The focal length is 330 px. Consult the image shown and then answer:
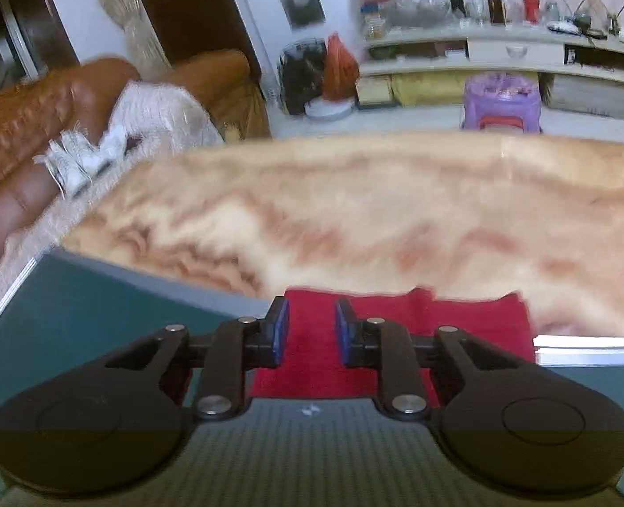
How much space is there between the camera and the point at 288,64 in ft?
5.056

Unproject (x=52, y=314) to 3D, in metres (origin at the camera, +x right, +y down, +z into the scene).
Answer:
(-0.285, 0.073, 0.278)

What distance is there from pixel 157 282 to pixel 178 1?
2.264 meters

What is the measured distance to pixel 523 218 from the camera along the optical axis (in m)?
0.219

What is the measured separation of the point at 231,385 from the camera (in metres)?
0.064

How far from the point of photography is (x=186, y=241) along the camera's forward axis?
318 millimetres

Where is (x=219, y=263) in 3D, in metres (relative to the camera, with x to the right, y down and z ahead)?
(-0.081, 0.009, 0.282)

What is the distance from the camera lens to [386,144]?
1.122 ft

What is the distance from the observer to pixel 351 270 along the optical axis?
0.235 m

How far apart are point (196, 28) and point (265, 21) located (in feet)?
1.731

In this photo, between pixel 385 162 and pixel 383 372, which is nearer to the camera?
pixel 383 372

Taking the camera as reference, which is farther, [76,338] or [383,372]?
[76,338]

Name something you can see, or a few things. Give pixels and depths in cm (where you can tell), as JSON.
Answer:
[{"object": "marble-patterned table", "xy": [377, 215], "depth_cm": 26.7}, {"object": "brown leather sofa", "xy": [13, 136]}, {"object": "purple stool", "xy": [503, 100]}]

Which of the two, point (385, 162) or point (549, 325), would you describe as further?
point (385, 162)

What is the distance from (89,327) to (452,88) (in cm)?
153.8

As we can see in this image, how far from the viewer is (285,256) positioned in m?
0.264

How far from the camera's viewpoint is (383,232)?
9.96 inches

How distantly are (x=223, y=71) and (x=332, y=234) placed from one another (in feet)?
4.330
